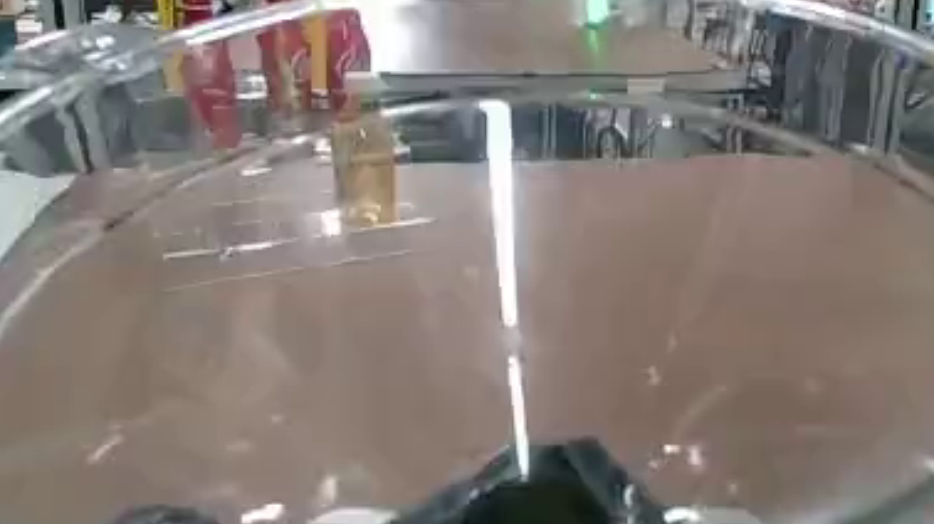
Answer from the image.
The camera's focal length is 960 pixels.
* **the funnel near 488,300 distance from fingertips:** 3.1 cm.
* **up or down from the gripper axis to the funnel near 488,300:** Up.
